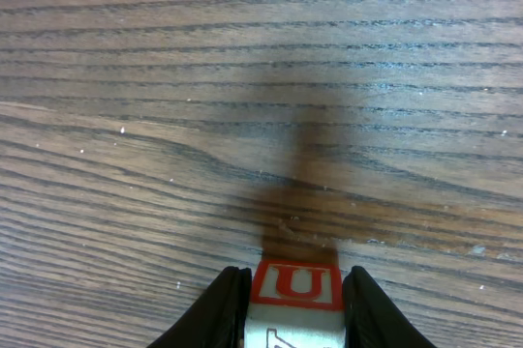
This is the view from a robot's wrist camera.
**Find the depth of the small cream cube near x=296, y=283. [inches]**
~3.8 inches

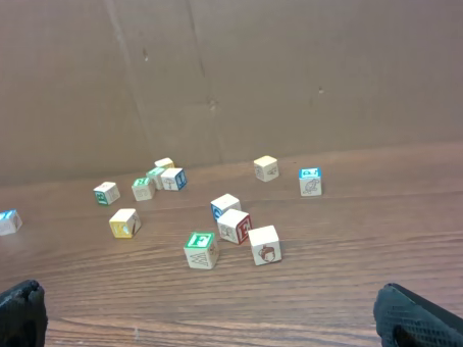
**Find the depth of the green-framed cube. [inches]**
~14.9 inches

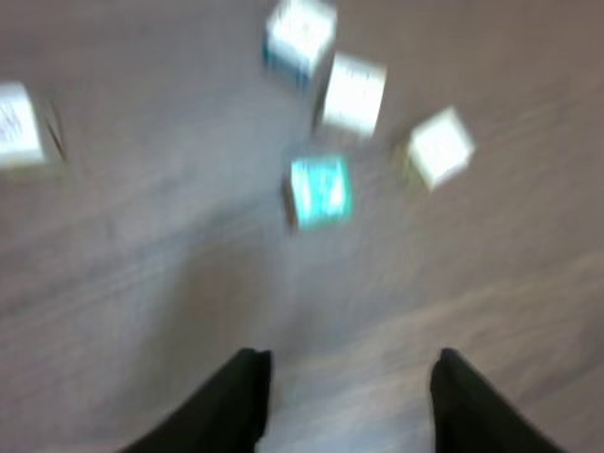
**Find the depth of the green-faced cube. [inches]**
~8.6 inches

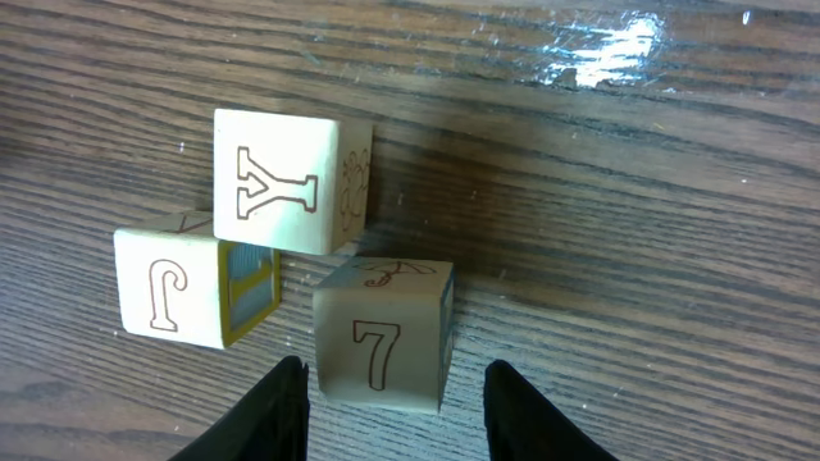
**Find the depth of the letter block near x=297, y=220. [inches]**
~3.7 inches

